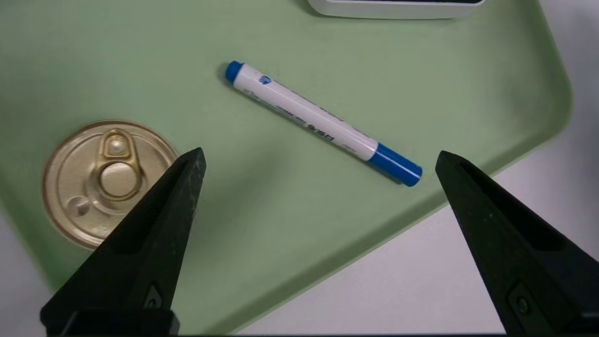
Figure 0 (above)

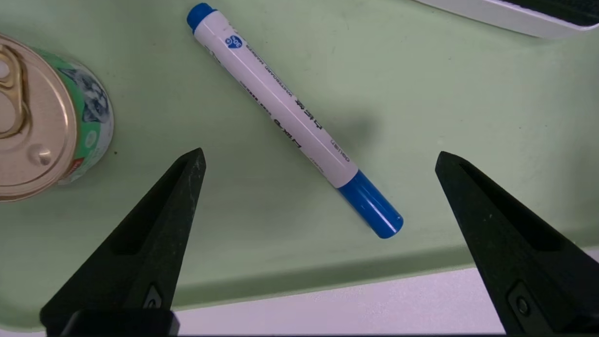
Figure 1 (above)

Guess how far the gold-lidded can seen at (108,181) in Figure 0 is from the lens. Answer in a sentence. The camera is 154 mm from the gold-lidded can seen at (108,181) in Figure 0.
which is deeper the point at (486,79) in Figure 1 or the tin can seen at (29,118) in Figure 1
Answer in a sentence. That's the point at (486,79) in Figure 1.
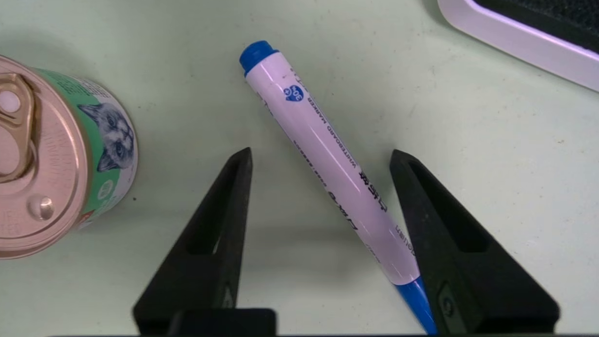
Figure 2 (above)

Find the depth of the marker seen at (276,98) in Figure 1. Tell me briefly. Approximately 145 mm.
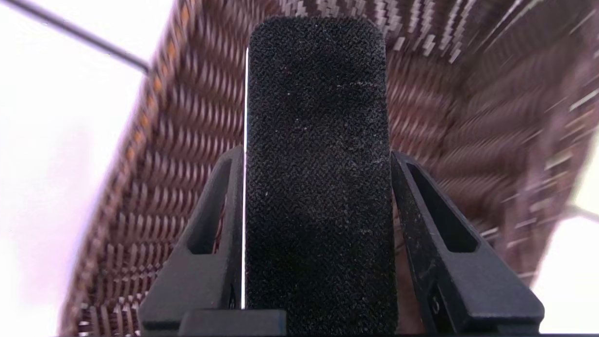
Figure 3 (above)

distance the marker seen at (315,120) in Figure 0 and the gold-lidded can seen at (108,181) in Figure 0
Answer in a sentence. It's about 120 mm.
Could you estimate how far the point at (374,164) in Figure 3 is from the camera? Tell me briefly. Depth: 114 mm.
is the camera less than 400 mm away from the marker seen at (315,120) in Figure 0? yes
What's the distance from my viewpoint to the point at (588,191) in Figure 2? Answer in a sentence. I'd estimate 129 mm.
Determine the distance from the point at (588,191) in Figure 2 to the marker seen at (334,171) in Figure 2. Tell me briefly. Roughly 108 mm.
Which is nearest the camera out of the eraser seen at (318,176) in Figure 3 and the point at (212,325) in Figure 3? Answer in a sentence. The point at (212,325) in Figure 3 is closest.
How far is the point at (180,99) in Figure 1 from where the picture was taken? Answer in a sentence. It's about 157 mm away.
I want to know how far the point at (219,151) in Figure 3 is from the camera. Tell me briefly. 220 mm or so.
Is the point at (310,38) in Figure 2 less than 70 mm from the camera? no
